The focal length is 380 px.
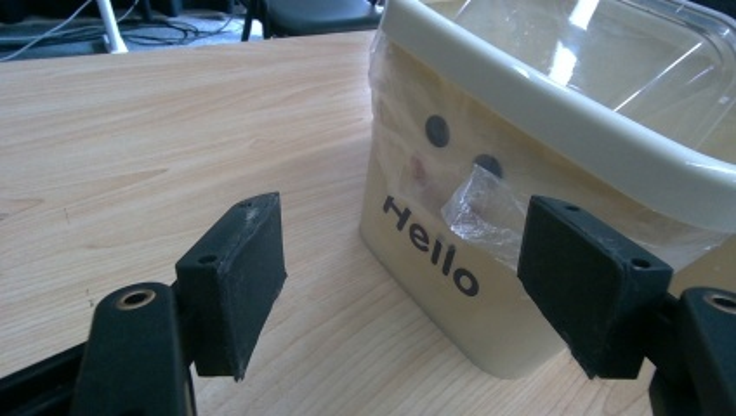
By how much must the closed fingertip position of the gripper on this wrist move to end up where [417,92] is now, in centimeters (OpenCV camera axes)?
(1.1, -5.6, 4.4)

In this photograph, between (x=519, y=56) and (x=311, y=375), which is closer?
(x=311, y=375)

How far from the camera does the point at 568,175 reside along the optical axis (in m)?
0.119

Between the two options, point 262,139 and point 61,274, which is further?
point 262,139

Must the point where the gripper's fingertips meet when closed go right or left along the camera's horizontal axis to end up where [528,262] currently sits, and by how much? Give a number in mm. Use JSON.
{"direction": "right", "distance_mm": 32}

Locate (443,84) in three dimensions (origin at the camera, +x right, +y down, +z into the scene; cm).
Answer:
(2.9, -4.8, 14.5)

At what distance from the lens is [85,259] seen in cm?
20.8

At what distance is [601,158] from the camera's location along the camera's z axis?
108 millimetres

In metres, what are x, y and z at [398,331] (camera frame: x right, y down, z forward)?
(0.017, 0.068, 0.208)

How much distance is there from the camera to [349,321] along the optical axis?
20.8cm

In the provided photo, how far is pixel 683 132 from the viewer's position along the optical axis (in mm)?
206

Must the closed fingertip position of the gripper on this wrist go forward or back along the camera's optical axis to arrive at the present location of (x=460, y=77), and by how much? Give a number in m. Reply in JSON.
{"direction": "forward", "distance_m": 0.021}

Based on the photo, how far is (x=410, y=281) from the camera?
218mm

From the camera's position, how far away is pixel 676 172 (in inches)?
3.83

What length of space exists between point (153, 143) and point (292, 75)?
0.549 feet

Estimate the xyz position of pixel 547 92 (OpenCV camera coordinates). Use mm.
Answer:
(55, -35, 114)

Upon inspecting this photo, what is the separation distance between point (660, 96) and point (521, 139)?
0.480 feet

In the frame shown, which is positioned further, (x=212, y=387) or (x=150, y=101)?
(x=150, y=101)

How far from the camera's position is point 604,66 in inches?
9.01

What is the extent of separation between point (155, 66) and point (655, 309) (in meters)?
0.425

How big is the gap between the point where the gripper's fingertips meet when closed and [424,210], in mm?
65

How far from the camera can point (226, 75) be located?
0.376 meters

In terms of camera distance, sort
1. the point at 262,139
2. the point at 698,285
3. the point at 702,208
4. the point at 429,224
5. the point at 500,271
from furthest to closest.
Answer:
the point at 262,139 > the point at 698,285 > the point at 429,224 > the point at 500,271 > the point at 702,208

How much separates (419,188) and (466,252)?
36mm

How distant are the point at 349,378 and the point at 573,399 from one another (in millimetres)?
119

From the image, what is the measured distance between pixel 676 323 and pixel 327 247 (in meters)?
0.194

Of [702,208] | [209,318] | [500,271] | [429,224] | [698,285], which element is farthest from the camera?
[698,285]
